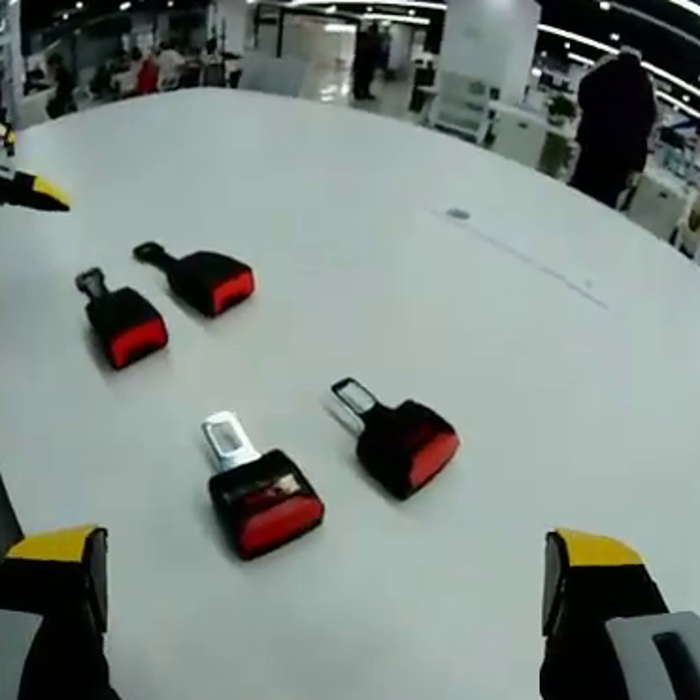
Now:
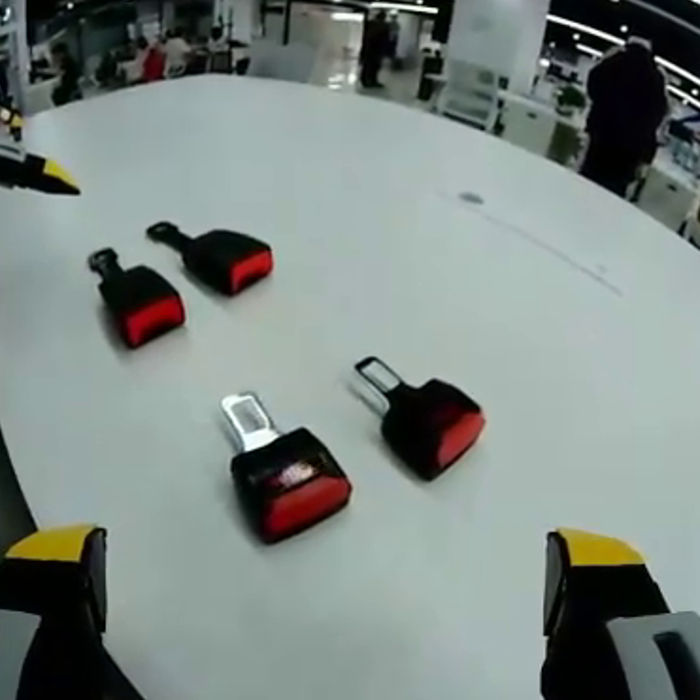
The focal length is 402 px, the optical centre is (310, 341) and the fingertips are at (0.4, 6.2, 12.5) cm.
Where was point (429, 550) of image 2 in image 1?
[401, 567]
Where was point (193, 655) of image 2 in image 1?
[173, 664]
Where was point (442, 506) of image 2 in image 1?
[416, 525]
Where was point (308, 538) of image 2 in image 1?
[283, 555]
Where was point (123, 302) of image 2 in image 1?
[109, 325]
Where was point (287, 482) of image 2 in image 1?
[264, 500]
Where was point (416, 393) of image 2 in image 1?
[391, 414]
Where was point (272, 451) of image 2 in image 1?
[247, 471]
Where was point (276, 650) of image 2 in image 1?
[252, 661]
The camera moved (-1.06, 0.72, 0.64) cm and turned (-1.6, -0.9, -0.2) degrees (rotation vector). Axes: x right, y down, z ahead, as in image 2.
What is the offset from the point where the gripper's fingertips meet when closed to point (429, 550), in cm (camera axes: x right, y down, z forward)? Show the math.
Same point in image 1: (401, 567)
Lens distortion: too large to triangulate
Depth ≈ 18.9 cm
Right of the camera ≈ 6.4 cm
Down from the camera ≈ 11.2 cm
Offset = (right, down, depth) - fingertips = (6.4, 11.2, 18.9) - (0.4, 6.2, 12.5) = (6.0, 5.0, 6.4) cm
Is that point where the fingertips would close? no
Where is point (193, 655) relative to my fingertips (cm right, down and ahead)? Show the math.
Same point in image 1: (173, 664)
Lens distortion: too large to triangulate
Depth ≈ 14.1 cm
Right of the camera ≈ -5.5 cm
Down from the camera ≈ 14.9 cm
Offset = (right, down, depth) - fingertips = (-5.5, 14.9, 14.1) - (0.4, 6.2, 12.5) = (-5.9, 8.7, 1.6) cm
Is that point where the fingertips would close? no
